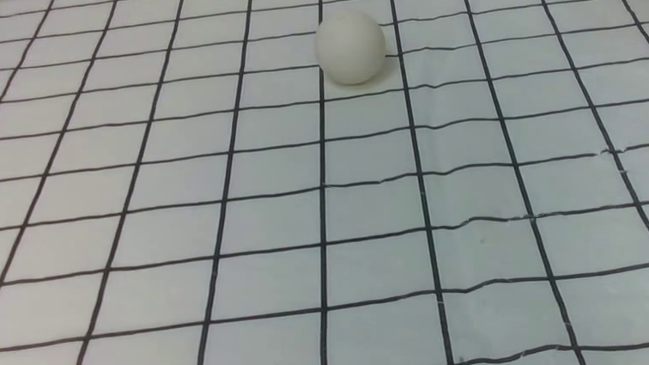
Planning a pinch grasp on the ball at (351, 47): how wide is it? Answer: 3.9 centimetres
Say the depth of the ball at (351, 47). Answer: 42.3 centimetres
